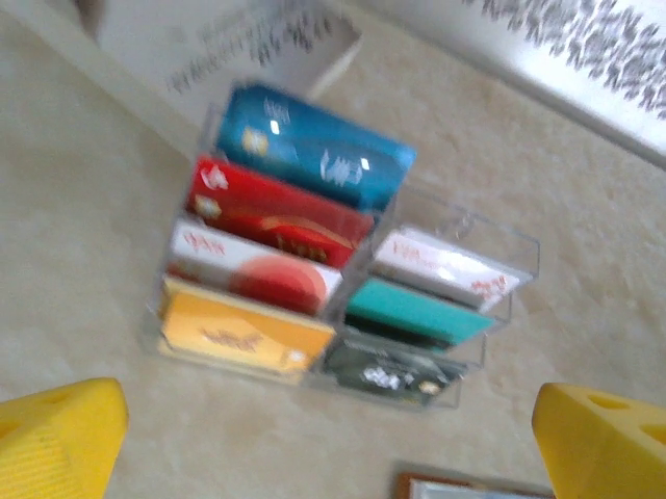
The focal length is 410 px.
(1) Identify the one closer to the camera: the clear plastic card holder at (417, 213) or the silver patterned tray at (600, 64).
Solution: The clear plastic card holder
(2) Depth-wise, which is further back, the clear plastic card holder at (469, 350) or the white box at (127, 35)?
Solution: The clear plastic card holder
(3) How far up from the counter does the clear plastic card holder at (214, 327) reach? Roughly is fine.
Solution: 5 cm
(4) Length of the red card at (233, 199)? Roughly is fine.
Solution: 9 cm
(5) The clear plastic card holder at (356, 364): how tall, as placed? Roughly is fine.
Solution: 5 cm
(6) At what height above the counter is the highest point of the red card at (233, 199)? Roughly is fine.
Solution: 9 cm
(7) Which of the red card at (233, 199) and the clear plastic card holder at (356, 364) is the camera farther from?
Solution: The clear plastic card holder
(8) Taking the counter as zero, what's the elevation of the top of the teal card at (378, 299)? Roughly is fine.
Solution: 7 cm
